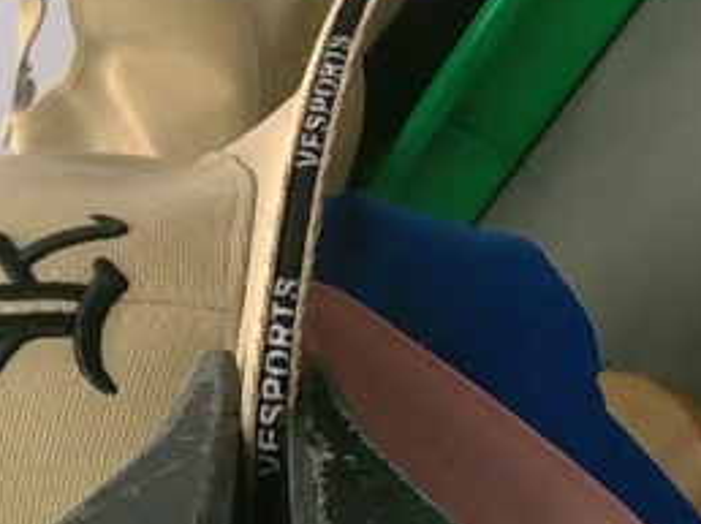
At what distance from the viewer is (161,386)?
19.0 centimetres

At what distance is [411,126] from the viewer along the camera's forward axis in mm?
472

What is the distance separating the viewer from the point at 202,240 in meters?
0.209

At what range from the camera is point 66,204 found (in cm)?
22.0

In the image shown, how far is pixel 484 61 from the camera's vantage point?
1.514 feet

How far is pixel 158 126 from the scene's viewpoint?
0.422 meters

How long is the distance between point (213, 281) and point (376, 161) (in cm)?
29.0

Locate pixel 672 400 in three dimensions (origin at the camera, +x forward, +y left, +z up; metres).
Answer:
(0.328, -0.097, -0.042)

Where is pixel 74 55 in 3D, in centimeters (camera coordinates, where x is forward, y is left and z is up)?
(44.1, 11.6, 8.7)

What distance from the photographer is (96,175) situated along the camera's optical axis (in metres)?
0.233

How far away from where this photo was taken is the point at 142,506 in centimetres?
9.0

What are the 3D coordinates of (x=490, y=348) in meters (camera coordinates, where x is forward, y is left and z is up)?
(0.223, -0.029, -0.018)

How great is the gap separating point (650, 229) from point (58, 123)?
0.248m

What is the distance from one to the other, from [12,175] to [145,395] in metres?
0.072

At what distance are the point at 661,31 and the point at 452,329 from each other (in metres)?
0.272

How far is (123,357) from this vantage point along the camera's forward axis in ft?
0.634
